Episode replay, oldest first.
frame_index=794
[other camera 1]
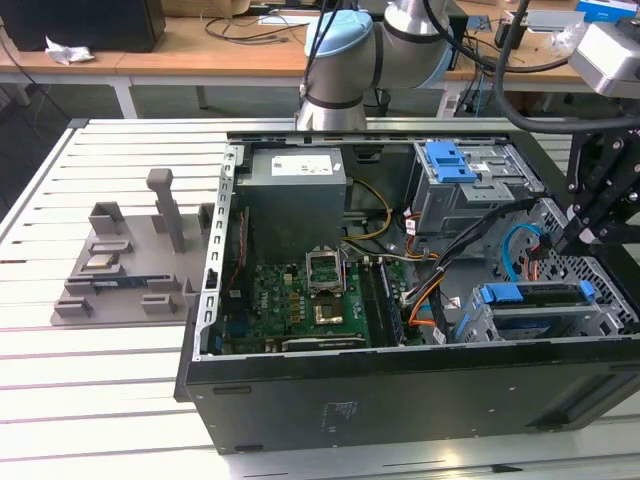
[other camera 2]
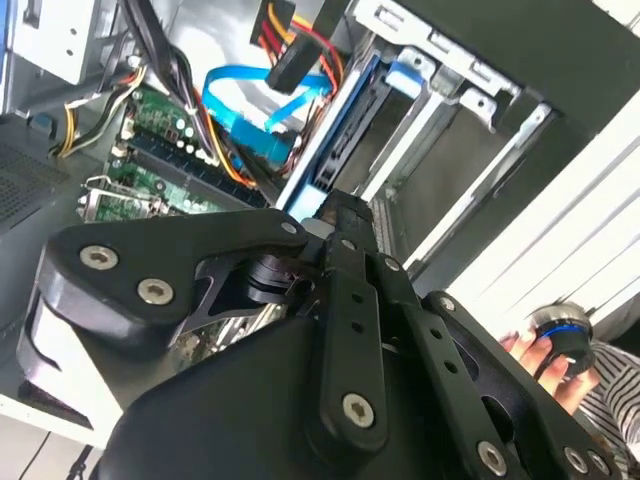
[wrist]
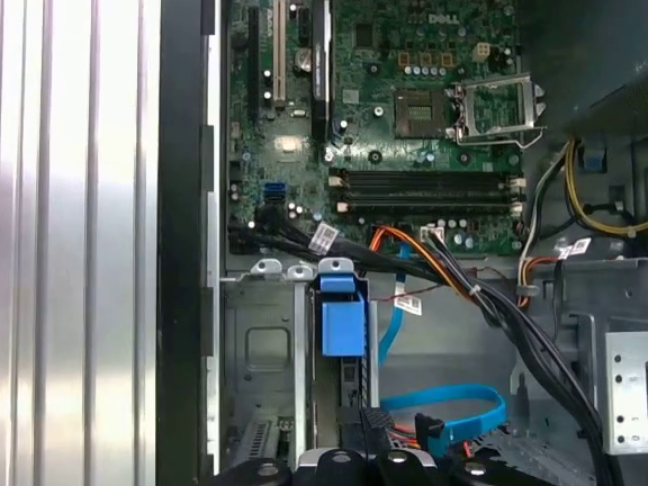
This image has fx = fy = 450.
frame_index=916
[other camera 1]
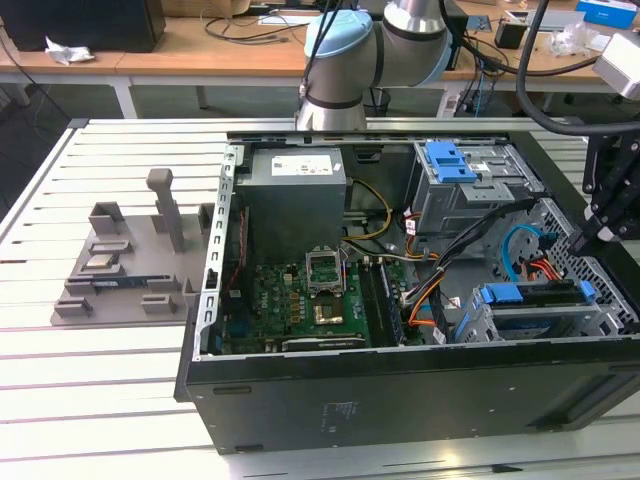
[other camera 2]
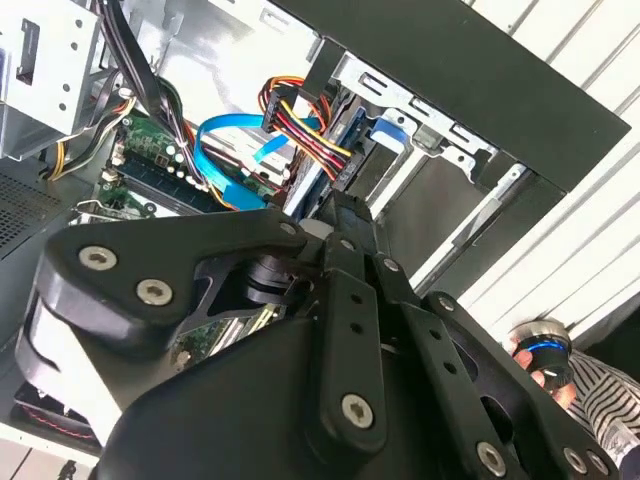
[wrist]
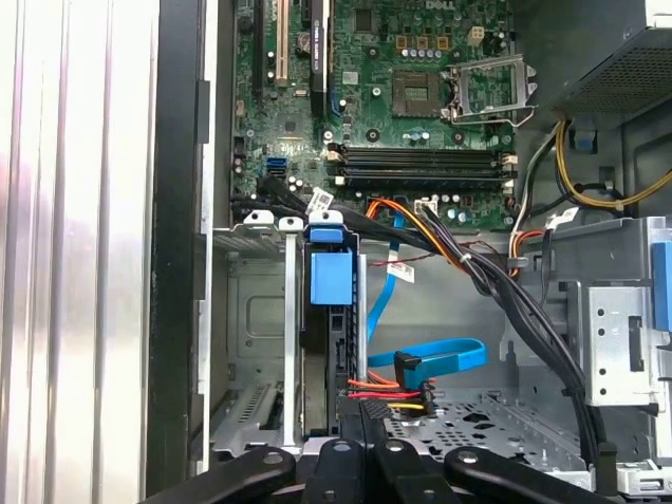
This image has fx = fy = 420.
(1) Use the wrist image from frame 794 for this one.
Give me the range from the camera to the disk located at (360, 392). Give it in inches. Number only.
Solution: 8.8
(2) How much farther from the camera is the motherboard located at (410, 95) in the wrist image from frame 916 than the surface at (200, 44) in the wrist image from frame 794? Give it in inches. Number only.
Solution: 6.1
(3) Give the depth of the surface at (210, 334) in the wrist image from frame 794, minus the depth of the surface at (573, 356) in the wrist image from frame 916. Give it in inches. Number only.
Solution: -1.7
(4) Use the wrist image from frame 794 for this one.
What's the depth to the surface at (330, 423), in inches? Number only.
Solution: 8.6
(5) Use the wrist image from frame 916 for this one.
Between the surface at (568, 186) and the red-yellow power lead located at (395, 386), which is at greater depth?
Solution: surface at (568, 186)
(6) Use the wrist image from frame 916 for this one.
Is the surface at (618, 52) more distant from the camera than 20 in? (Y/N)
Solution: N
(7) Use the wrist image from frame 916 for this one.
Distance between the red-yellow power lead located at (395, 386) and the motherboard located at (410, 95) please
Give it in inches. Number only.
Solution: 10.1
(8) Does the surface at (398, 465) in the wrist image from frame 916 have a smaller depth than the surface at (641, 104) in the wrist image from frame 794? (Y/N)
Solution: Y
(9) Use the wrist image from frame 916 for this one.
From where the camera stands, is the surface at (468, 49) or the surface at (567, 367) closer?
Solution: surface at (567, 367)
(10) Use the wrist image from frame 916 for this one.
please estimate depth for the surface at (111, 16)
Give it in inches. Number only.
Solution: 15.0
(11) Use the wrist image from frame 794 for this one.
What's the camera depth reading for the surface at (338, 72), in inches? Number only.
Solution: 14.8
